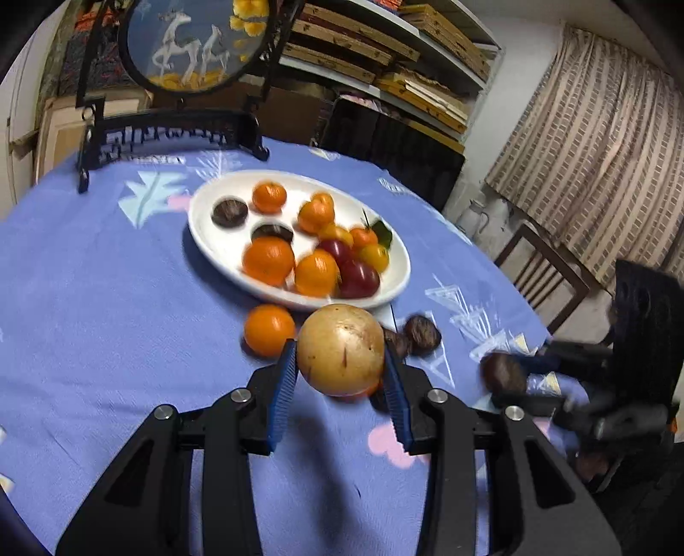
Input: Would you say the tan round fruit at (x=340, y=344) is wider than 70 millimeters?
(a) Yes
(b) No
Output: (b)
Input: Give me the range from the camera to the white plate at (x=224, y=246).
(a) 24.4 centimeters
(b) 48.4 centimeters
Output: (a)
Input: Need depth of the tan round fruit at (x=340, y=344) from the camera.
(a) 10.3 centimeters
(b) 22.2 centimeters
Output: (a)
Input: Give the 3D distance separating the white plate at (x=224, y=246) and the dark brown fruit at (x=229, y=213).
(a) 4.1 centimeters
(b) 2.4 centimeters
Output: (a)
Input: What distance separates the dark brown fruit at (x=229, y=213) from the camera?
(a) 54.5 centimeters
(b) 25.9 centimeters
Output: (b)
